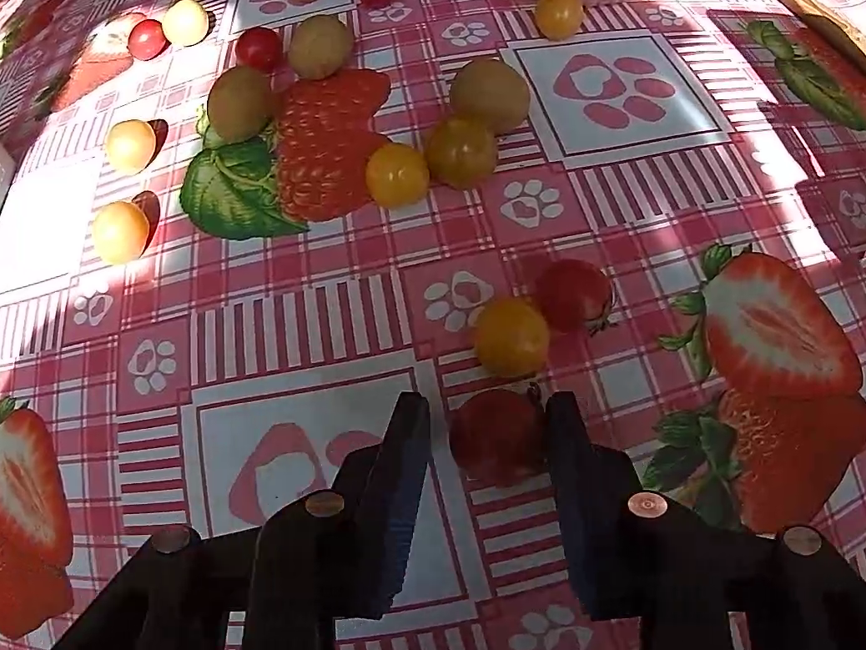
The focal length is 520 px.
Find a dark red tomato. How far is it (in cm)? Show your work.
Location: (572, 294)
Edge pixels: (535, 294), (612, 296)
Apparent size = √((612 − 535)² + (296 − 294)²) = 77 px
Physical size ≈ 2.0 cm
Distance = focal length × physical size ÷ apparent size = 520 × 2.0 ÷ 77 = 13.5 cm
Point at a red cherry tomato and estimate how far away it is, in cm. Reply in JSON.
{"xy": [498, 425], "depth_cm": 11.4}
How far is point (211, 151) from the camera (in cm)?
17.3
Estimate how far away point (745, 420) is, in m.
0.126
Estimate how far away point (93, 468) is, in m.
0.115
